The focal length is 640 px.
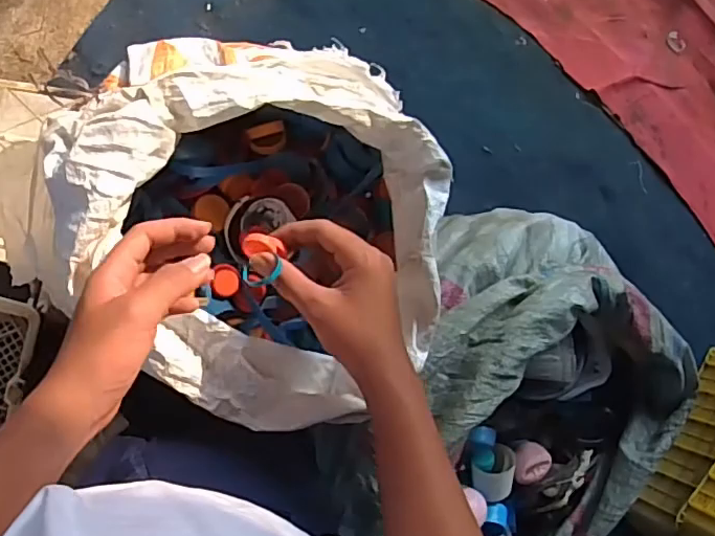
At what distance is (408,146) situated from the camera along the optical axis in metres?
0.56

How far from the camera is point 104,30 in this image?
1353mm

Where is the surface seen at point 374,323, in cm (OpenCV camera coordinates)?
(1.2, 4.0, 47.1)

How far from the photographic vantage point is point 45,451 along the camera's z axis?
0.33 m

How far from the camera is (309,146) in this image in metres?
0.66

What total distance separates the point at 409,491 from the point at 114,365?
0.737 ft

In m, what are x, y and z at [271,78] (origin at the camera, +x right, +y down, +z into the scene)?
(-0.062, -0.158, 0.517)

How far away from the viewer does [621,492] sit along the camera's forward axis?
84.3cm

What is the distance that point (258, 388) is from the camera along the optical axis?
0.54 m

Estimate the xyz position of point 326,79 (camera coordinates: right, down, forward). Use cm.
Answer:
(-1.9, -16.4, 54.9)

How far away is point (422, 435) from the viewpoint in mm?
455

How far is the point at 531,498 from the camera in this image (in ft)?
2.94

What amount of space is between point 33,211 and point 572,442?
0.79 m

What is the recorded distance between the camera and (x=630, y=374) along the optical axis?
0.87 meters
